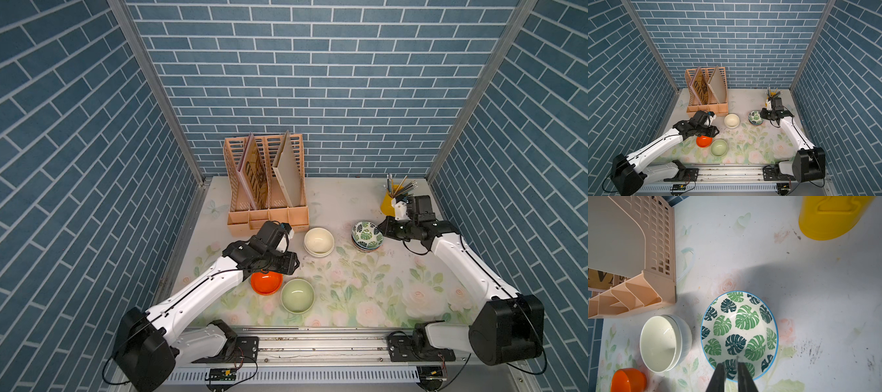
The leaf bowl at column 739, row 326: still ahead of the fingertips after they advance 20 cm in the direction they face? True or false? false
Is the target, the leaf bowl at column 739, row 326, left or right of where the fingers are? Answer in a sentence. The answer is right.
